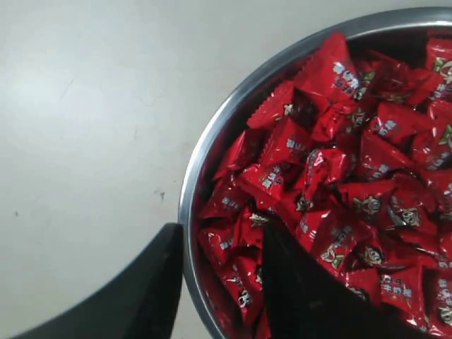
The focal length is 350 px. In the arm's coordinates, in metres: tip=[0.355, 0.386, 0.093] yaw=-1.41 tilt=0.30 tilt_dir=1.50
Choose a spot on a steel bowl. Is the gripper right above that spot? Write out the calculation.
Steel bowl: at (397, 32)
Where the gripper would land: (262, 172)
Error right in the image ~ 0.057 m
Error up in the image ~ 0.074 m
Image right, in the arm's axes = (cos(yaw), sin(yaw)) = (cos(-1.41), sin(-1.41)) = (0.160, -0.987)
Image up, in the arm's axes = (-sin(yaw), cos(yaw)) = (0.987, 0.160)
Move = error right * image right + error up * image up = 0.057 * (0.160, -0.987) + 0.074 * (0.987, 0.160) = (0.082, -0.044) m
Target = tip + move = (0.355, 0.386) + (0.082, -0.044) = (0.437, 0.342) m
Distance to move = sqrt(0.082**2 + (-0.044)**2) = 0.093 m
Lined up (within 0.02 m)? 0.093 >= 0.02, so no
